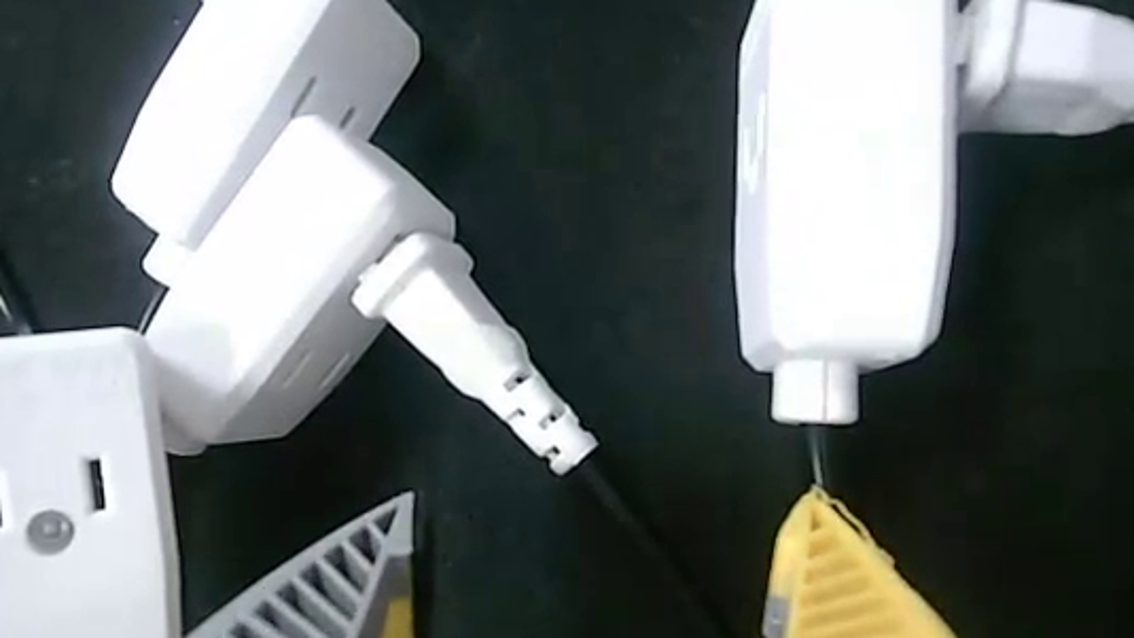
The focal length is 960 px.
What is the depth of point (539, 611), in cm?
14.4
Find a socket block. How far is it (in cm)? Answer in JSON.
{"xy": [30, 516], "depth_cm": 12.0}
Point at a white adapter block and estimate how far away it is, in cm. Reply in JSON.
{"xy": [844, 155], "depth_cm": 10.7}
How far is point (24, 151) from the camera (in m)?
0.189
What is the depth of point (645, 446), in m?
0.141
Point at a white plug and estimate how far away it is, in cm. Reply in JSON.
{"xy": [1067, 56], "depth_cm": 10.9}
